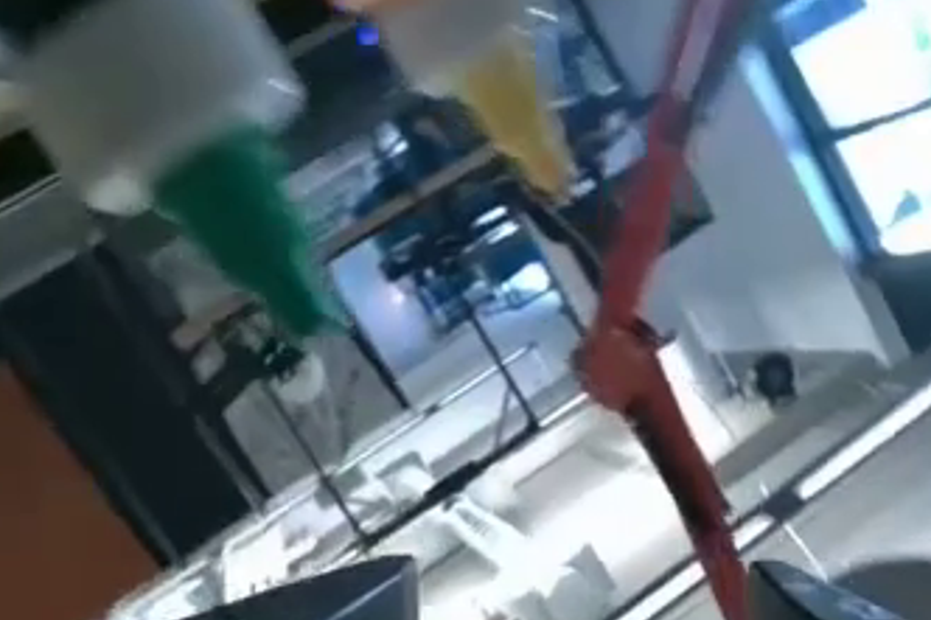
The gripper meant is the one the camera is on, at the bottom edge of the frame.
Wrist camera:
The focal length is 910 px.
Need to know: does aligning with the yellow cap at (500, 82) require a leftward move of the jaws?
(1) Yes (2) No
(1)
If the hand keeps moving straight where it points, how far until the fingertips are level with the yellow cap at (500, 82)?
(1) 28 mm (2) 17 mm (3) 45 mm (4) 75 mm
(4)
